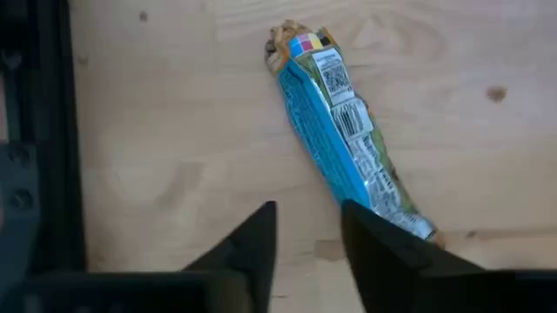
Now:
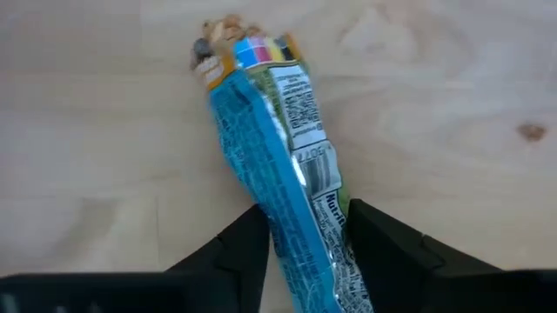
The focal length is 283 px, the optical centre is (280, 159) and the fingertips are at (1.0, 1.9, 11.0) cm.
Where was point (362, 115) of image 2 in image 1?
[372, 91]
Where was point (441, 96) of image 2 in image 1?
[425, 73]
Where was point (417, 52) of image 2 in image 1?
[405, 45]
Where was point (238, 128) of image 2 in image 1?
[295, 95]
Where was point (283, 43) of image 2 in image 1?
[321, 35]
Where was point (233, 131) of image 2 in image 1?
[293, 98]
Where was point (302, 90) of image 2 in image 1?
[335, 65]
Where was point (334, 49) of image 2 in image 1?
[349, 47]
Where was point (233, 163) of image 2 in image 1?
[294, 119]
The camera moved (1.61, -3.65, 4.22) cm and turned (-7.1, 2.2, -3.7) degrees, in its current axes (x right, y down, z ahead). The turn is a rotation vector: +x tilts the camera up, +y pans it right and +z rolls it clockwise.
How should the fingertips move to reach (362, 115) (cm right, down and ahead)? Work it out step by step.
Same point in image 1: (372, 91)
Lens distortion: small
Without the rotation = (372, 91) rotated by (7.1, -2.2, 3.7) degrees = (369, 60)
Disparity in y = 60 - 115 = -55 px
Pixels from centre = 60 - 159 = -99 px
Depth = (focal length * move down - pixels from centre * move ahead) / disparity = (283 * (-3.65) - (-99) * 4.22) / (-55) = (-1032.95 - (-417.78)) / (-55) = -615.17 / (-55) = 11.2 cm
Right of the camera = (x - centre x) * depth / focal length = (362 - 280) * 11.2 / 283 = 3.2 cm
Down from the camera = (y - centre y) * depth / focal length = (115 - 159) * 11.2 / 283 = -1.7 cm
Offset = (right, down, depth) - fingertips = (3.2, -1.7, 11.2) - (1.0, 1.9, 11.0) = (2.2, -3.6, 0.2) cm
If I closed now, would that point be between the fingertips? no
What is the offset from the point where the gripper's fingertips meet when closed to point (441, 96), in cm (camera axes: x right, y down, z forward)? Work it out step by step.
Same point in image 1: (425, 73)
Lens distortion: small
Without the rotation = (425, 73) rotated by (7.1, -2.2, 3.7) degrees = (424, 45)
Disparity in y = 45 - 96 = -51 px
Pixels from centre = 45 - 159 = -114 px
Depth = (focal length * move down - pixels from centre * move ahead) / disparity = (283 * (-3.65) - (-114) * 4.22) / (-51) = (-1032.95 - (-481.08)) / (-51) = -551.87 / (-51) = 10.8 cm
Right of the camera = (x - centre x) * depth / focal length = (441 - 280) * 10.8 / 283 = 6.1 cm
Down from the camera = (y - centre y) * depth / focal length = (96 - 159) * 10.8 / 283 = -2.4 cm
Offset = (right, down, depth) - fingertips = (6.1, -2.4, 10.8) - (1.0, 1.9, 11.0) = (5.1, -4.3, -0.2) cm
If I closed now, would that point be between the fingertips? no
